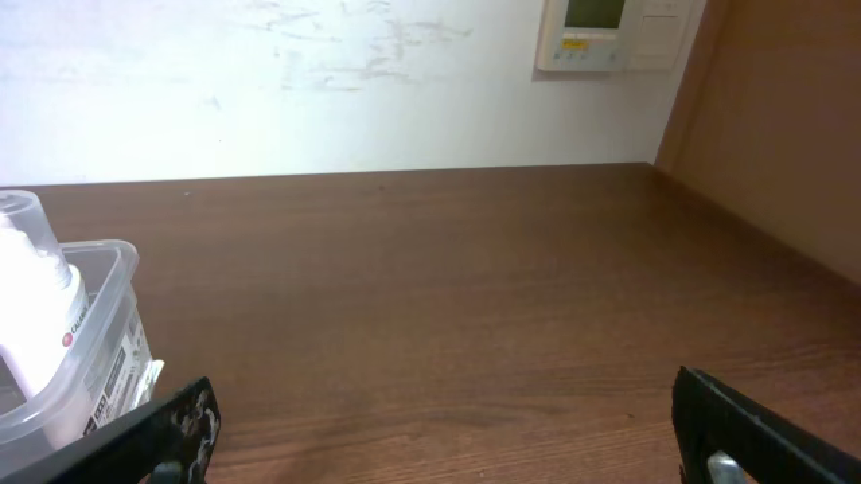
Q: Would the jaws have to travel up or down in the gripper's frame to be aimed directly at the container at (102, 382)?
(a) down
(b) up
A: a
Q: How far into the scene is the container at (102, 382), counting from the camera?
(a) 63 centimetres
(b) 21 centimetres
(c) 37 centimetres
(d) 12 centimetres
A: b
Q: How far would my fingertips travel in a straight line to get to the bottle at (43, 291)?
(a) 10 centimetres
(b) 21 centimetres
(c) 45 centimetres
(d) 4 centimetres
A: b
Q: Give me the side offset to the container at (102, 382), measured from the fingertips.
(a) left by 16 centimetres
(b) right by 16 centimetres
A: a
